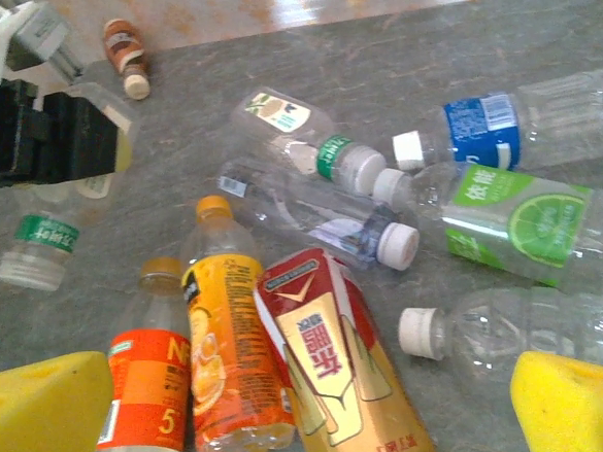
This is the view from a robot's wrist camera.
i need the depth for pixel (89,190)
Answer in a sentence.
That's 0.300 meters.

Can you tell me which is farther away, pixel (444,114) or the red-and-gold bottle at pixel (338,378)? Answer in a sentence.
Pixel (444,114) is the more distant one.

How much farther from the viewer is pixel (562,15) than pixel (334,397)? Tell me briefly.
Roughly 0.198 meters farther from the camera.

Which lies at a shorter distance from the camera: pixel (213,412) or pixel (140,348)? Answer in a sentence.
That would be pixel (213,412).

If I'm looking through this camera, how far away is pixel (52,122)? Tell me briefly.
Somewhere near 0.269 meters.

